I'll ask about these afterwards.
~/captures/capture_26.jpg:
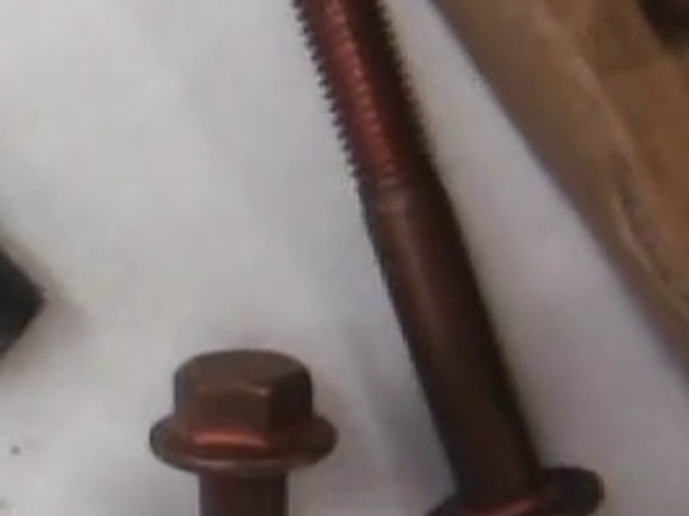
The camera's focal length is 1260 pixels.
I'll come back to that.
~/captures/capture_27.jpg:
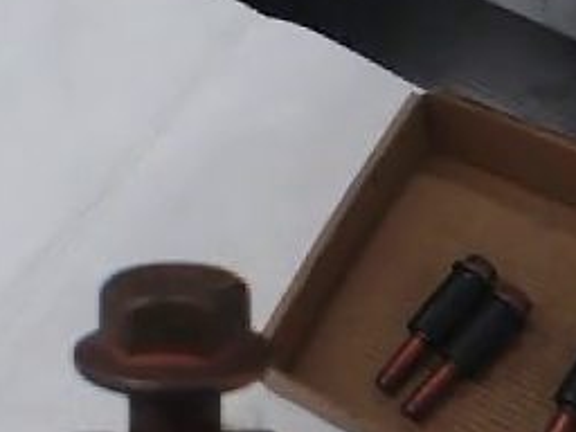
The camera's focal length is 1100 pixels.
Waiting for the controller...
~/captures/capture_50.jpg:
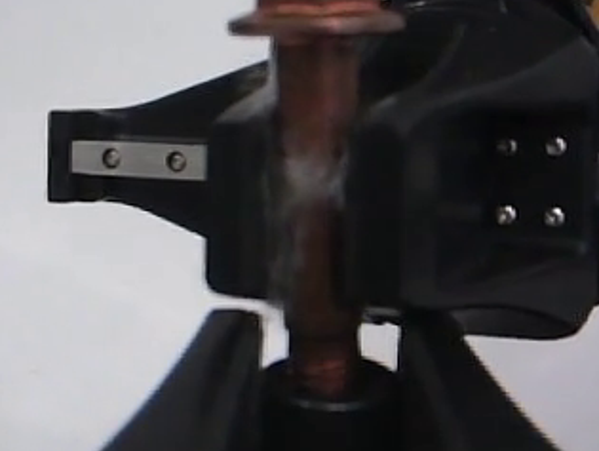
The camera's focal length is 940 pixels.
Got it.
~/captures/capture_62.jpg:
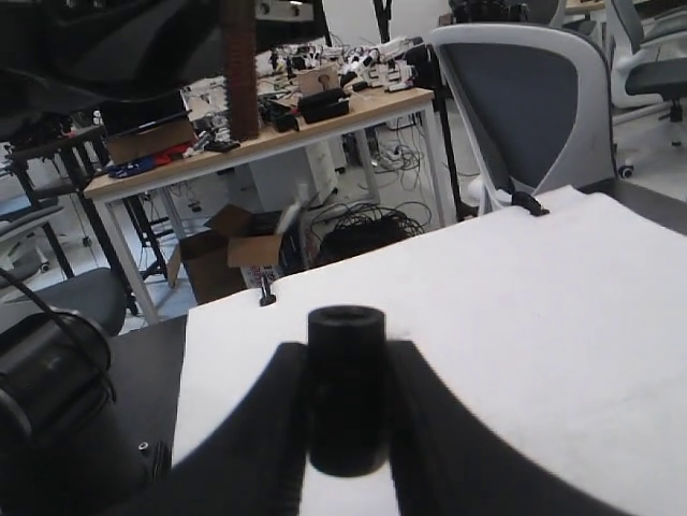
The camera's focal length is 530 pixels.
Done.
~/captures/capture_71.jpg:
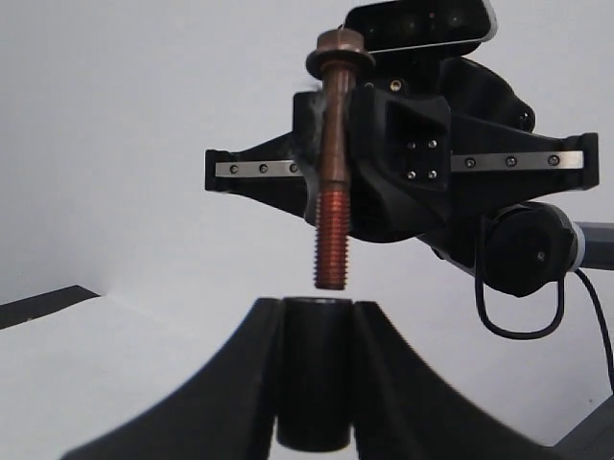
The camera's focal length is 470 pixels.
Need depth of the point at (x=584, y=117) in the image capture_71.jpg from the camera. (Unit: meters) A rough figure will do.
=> Roughly 0.57 m.
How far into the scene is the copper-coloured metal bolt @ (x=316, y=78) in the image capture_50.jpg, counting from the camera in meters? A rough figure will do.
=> Roughly 0.10 m.
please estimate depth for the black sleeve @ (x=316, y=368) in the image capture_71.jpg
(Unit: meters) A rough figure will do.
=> Roughly 0.10 m.
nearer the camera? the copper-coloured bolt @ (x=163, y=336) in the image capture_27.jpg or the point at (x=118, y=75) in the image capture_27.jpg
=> The copper-coloured bolt @ (x=163, y=336) in the image capture_27.jpg.
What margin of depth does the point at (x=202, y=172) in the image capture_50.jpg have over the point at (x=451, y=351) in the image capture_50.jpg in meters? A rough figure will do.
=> Roughly 0.09 m.
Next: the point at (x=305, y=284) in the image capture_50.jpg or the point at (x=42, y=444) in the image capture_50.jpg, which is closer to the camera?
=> The point at (x=305, y=284) in the image capture_50.jpg.
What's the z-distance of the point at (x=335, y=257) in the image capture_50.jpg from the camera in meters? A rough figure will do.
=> Roughly 0.11 m.
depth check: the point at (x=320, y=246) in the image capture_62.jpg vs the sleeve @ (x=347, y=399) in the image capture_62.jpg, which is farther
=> The point at (x=320, y=246) in the image capture_62.jpg.
